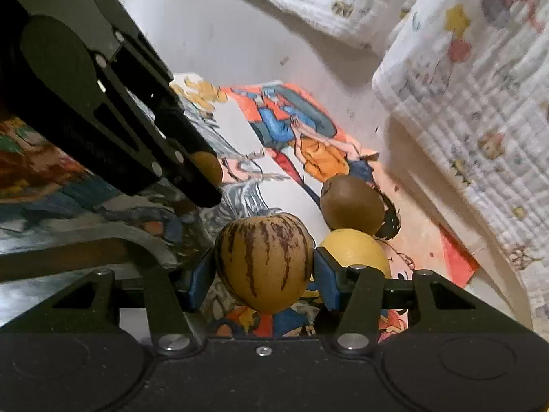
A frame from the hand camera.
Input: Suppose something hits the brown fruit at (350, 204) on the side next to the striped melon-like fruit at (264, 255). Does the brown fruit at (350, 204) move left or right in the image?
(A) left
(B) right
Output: (B)
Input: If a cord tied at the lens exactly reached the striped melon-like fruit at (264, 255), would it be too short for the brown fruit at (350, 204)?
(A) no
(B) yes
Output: (B)
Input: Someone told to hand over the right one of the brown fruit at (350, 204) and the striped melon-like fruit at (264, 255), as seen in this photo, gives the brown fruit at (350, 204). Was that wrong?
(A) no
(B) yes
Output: (A)
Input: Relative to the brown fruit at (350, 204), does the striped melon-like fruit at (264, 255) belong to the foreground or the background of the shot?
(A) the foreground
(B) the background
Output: (A)
